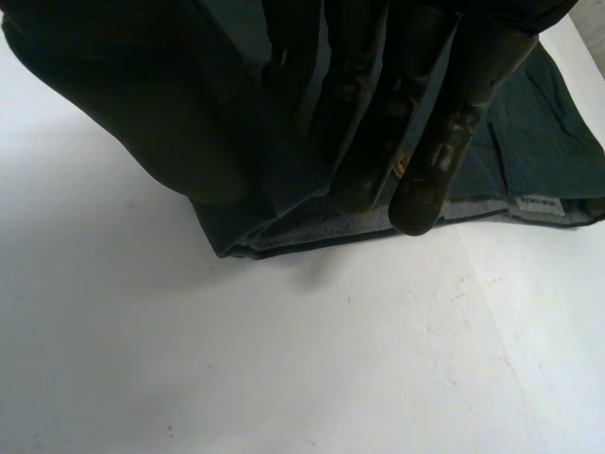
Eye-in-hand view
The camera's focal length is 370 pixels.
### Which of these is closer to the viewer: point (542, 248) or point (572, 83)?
From the camera's viewpoint, the closer of point (542, 248) and point (572, 83) is point (542, 248).

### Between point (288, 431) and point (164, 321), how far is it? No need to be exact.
Going straight from point (164, 321) to point (288, 431) covers 61 millimeters.

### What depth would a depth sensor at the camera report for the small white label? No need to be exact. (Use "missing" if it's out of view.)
Relative to the camera, the small white label sits at a depth of 280 millimeters.

